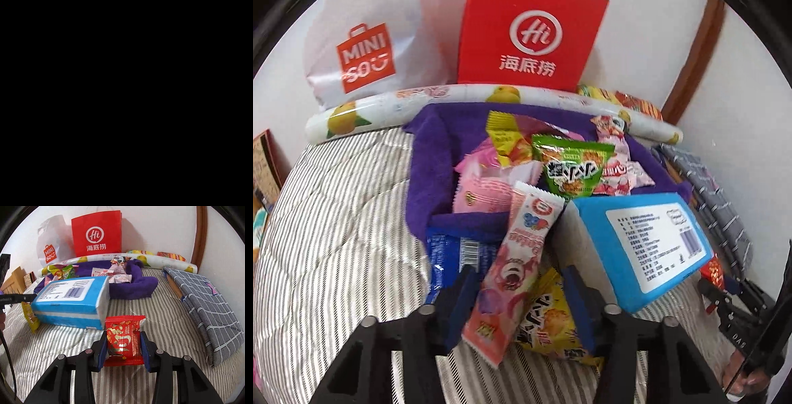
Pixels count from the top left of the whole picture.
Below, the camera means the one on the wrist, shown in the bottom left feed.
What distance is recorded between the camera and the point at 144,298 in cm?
21.8

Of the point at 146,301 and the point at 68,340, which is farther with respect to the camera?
the point at 146,301

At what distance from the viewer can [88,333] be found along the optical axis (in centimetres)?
14.6

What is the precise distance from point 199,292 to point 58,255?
1.986 ft

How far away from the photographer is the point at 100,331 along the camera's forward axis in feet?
0.49

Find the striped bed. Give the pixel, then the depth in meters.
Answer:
(153, 312), 0.185 meters

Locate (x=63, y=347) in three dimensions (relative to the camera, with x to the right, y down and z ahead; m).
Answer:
(-0.099, 0.062, 0.121)

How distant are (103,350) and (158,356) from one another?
5.2cm

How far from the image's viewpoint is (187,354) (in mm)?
116

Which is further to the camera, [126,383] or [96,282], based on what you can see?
[96,282]

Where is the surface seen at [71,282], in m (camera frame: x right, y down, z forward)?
(-0.102, -0.052, 0.154)

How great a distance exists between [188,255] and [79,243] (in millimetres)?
632

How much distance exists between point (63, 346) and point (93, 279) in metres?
0.13

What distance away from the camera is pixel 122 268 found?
27.7 cm

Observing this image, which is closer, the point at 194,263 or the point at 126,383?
the point at 126,383

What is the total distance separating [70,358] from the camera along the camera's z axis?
0.07 meters

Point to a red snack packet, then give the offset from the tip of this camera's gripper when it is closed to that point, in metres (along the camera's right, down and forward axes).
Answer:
(125, 340), offset (-0.001, -0.004, -0.032)

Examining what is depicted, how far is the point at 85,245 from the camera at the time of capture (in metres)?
0.34

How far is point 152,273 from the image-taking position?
33.6cm
